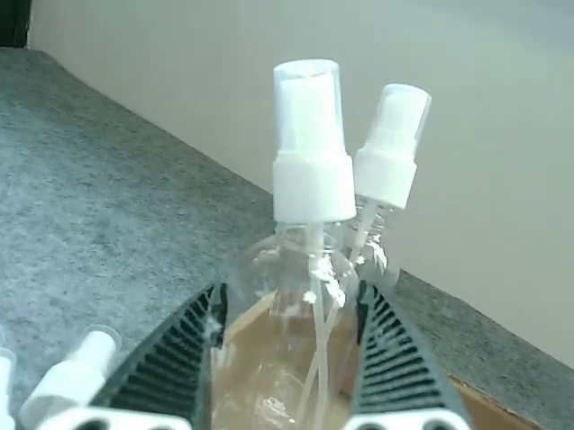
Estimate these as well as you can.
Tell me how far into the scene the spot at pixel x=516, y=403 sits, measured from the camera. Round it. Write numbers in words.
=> Twenty-five centimetres
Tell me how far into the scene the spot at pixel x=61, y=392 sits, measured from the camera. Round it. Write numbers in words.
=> Fourteen centimetres
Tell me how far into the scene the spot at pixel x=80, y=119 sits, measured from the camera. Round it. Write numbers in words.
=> Forty-one centimetres
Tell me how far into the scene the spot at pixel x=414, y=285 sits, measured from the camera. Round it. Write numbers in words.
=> Thirty-four centimetres
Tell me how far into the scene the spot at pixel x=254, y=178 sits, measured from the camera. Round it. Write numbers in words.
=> Forty-two centimetres
